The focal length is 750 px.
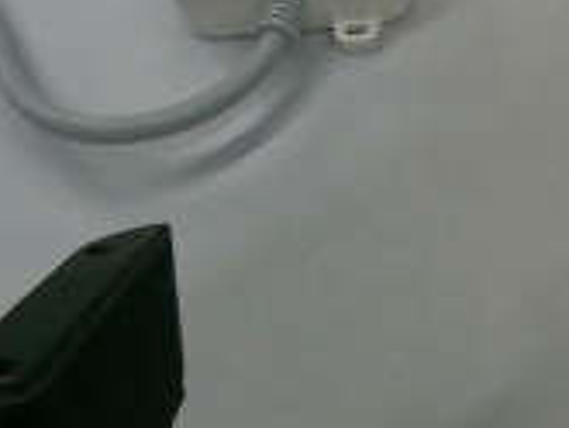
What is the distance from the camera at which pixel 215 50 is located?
0.752ft

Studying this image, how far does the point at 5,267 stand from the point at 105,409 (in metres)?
0.134

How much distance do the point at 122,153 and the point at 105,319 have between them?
0.140m

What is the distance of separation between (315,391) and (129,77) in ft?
0.380

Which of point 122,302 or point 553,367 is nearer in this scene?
point 122,302

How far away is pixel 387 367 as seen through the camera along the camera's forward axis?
0.538 ft

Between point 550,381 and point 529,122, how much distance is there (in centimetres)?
7.1

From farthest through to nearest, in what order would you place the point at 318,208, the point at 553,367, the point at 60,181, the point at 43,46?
the point at 43,46
the point at 60,181
the point at 318,208
the point at 553,367

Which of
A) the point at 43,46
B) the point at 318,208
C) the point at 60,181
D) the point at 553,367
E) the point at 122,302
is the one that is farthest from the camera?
the point at 43,46

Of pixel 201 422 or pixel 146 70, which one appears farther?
pixel 146 70

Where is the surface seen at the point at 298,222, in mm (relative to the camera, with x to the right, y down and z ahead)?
(4, 2, 191)

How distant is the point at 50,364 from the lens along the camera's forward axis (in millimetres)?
73

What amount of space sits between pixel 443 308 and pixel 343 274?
2.6 centimetres

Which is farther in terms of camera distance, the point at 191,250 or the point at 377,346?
the point at 191,250

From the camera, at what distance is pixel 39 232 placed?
0.207 meters

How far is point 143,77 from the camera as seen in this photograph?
0.755 feet

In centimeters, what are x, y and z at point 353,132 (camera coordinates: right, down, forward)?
(1.9, -2.2, 20.2)

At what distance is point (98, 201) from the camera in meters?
0.208

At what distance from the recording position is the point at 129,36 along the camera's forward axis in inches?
9.51

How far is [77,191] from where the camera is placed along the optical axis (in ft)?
0.694

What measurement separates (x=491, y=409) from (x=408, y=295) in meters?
0.033

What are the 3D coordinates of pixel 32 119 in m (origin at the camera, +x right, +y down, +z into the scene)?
(-0.069, -0.026, 0.220)

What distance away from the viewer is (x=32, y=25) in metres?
0.254
